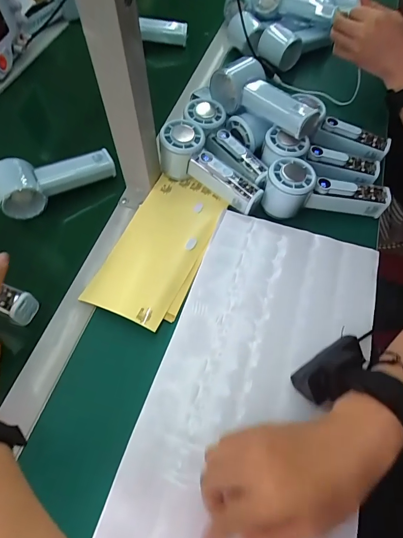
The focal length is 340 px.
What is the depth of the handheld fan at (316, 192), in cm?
43.6
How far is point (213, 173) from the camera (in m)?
0.424
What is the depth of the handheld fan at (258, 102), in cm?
45.4
